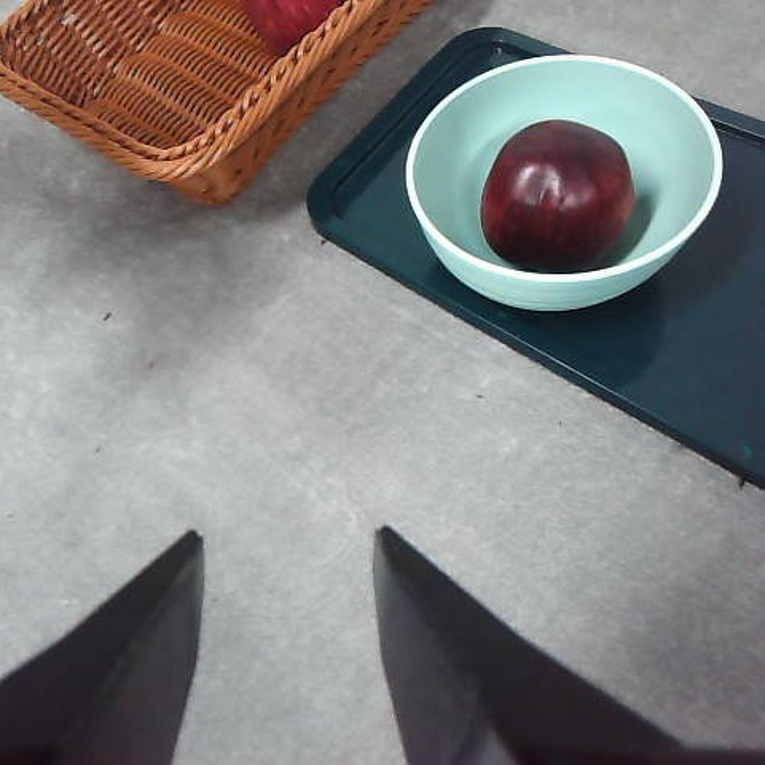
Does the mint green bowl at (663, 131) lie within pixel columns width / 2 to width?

Yes

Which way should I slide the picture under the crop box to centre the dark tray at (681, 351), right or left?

Left

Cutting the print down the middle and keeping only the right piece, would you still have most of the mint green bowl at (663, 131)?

Yes

